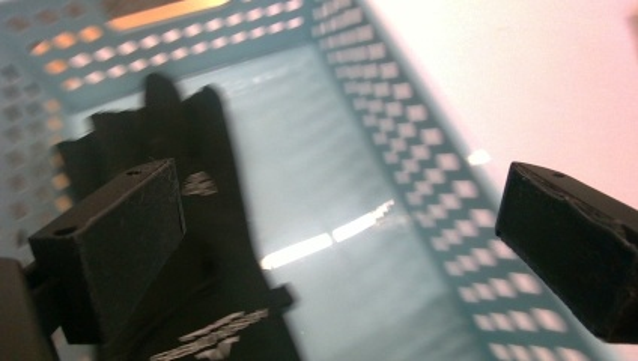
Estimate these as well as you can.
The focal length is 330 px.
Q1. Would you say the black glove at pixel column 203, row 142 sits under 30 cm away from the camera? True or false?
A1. True.

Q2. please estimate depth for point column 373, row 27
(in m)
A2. 0.180 m or so.

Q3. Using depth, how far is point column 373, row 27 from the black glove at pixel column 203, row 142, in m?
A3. approx 0.118 m

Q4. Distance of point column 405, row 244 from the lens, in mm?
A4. Roughly 204 mm from the viewpoint.

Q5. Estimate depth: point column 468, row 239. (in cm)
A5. Somewhere near 16.1 cm.

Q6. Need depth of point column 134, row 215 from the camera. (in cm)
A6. Point column 134, row 215 sits about 6.7 cm away.

